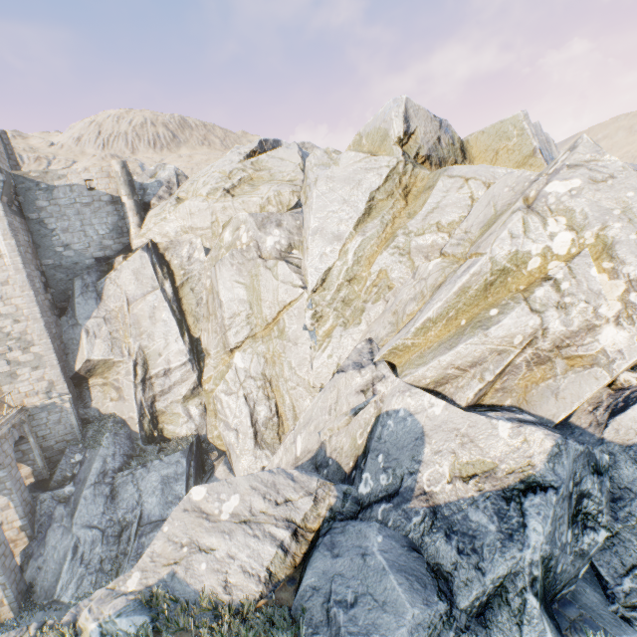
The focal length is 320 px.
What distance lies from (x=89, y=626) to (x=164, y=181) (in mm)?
26246

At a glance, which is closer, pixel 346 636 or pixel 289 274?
pixel 346 636

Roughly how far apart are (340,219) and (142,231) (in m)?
15.7

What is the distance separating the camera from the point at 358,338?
13.1 meters

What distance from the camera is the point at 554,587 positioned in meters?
4.53

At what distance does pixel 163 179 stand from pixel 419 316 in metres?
24.1

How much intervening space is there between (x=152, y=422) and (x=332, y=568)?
57.9 ft

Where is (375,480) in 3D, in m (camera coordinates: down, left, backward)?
(3.54, -1.25, -6.96)

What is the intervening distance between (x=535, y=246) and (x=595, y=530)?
18.6 feet

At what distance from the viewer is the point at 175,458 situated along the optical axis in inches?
698

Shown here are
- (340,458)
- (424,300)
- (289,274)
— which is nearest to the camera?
(340,458)

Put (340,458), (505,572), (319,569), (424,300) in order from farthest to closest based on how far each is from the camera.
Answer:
1. (424,300)
2. (340,458)
3. (319,569)
4. (505,572)

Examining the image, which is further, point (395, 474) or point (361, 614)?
point (395, 474)

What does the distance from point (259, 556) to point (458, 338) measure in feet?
21.1

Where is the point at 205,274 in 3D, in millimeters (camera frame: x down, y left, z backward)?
(-2953, 7532, -21234)

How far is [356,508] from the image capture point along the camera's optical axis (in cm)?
685

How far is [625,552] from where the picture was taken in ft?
16.5

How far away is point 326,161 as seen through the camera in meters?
17.7

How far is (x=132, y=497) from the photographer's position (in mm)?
17297

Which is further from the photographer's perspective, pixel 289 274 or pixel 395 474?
pixel 289 274

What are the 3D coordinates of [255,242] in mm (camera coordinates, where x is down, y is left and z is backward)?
(-4202, 3488, -17578)

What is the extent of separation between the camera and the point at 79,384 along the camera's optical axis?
2138cm

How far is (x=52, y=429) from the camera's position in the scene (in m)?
20.2
